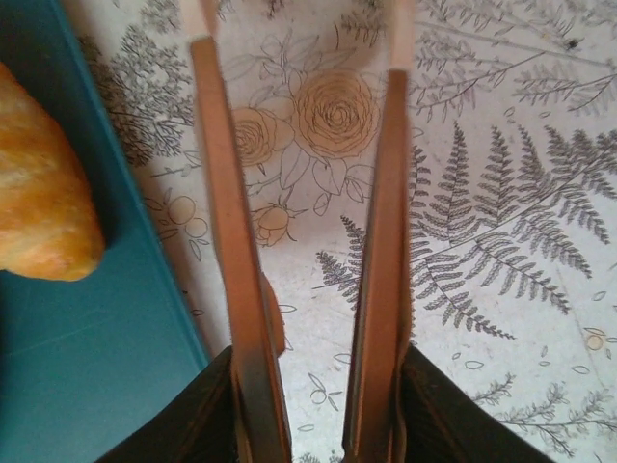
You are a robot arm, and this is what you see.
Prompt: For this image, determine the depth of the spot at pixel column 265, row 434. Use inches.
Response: Around 3.1 in.

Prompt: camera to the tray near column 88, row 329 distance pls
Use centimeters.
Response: Roughly 15.7 cm from the viewpoint.

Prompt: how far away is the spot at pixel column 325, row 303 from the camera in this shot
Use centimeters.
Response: It's roughly 16.7 cm from the lens.

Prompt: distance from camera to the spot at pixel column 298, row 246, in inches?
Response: Close to 6.5 in.

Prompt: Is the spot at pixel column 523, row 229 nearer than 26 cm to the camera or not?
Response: Yes.

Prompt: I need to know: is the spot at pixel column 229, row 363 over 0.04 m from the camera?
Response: Yes.

